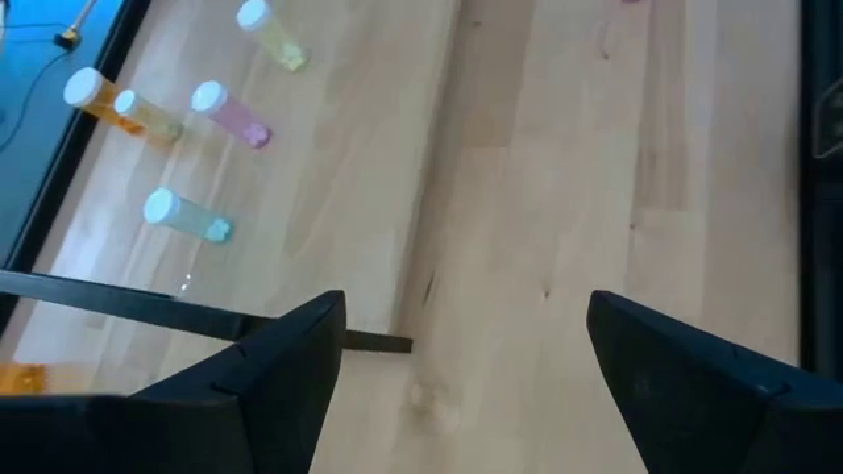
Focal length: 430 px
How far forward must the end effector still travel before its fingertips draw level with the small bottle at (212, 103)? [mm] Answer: About 232 millimetres
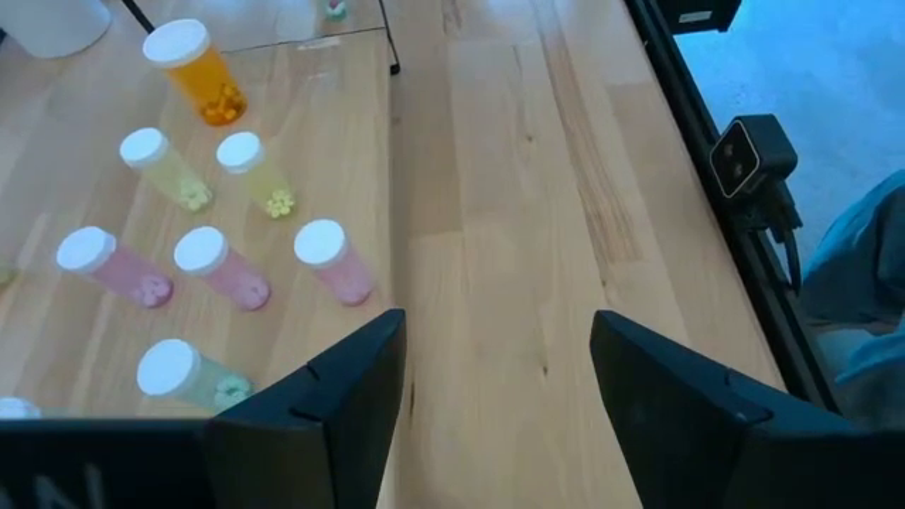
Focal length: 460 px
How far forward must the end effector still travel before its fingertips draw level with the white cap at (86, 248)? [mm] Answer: About 138 millimetres
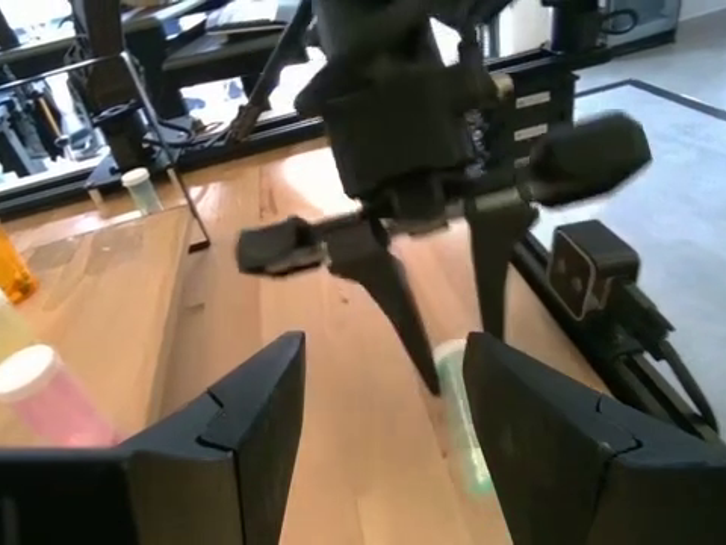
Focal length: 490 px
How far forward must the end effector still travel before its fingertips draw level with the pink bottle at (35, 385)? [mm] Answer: About 80 millimetres
